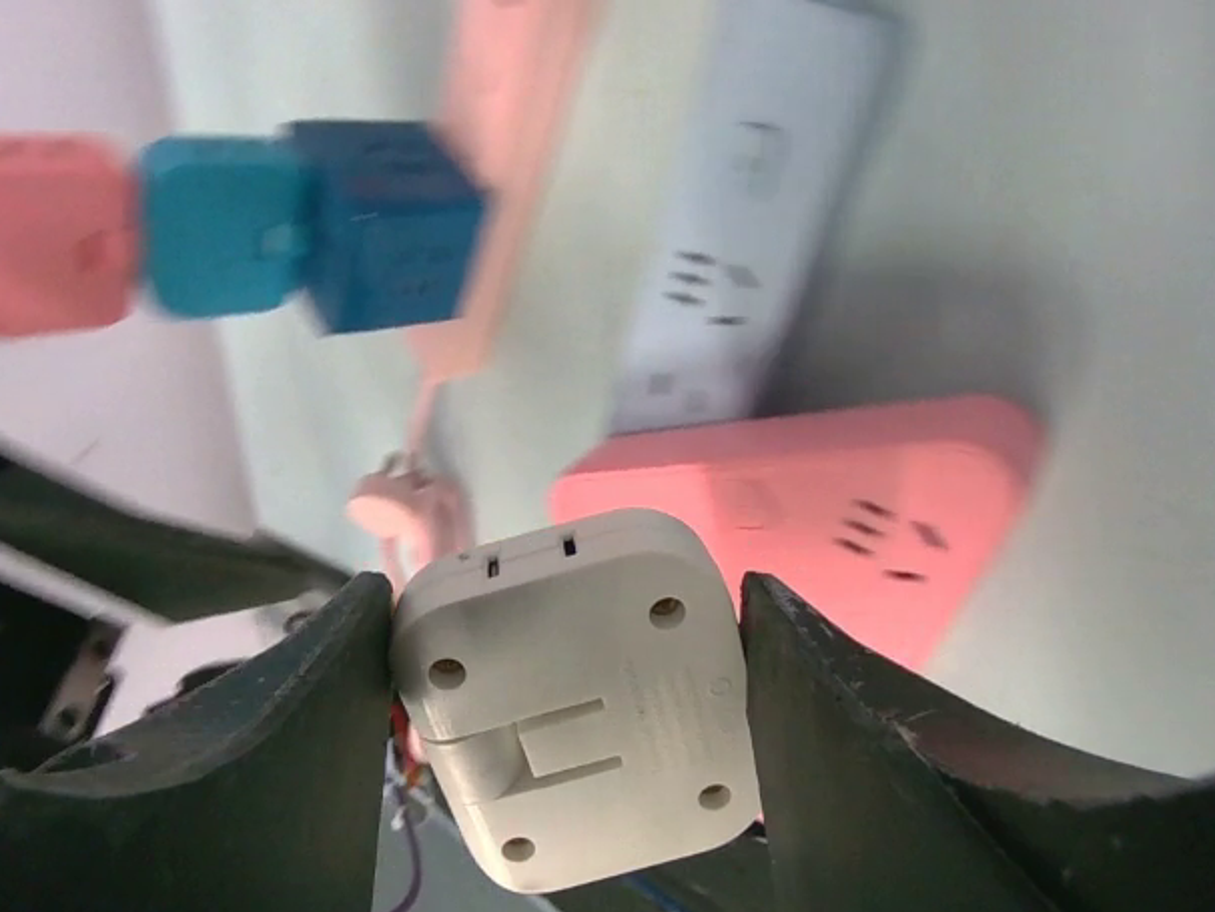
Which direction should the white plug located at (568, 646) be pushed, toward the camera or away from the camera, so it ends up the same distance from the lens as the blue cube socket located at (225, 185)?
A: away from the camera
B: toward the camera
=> A
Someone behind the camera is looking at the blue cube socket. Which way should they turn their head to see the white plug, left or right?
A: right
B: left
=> A
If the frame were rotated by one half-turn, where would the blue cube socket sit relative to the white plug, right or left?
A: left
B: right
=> B
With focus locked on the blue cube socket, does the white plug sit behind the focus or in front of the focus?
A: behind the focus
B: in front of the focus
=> B
